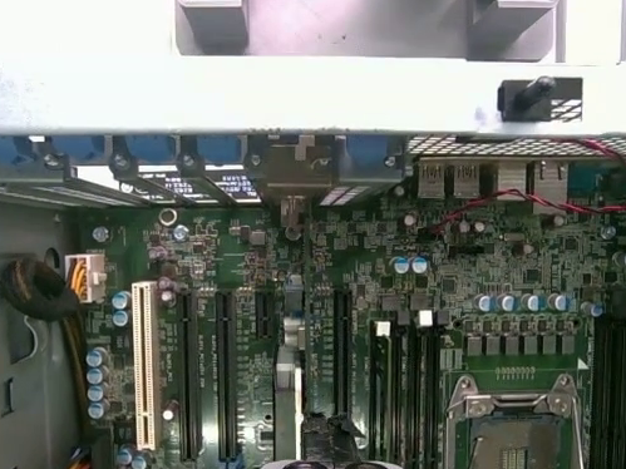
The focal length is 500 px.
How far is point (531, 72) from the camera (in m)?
0.111
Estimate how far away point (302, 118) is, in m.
0.108
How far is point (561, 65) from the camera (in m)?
0.112
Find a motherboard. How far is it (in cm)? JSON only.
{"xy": [414, 316], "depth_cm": 25.4}
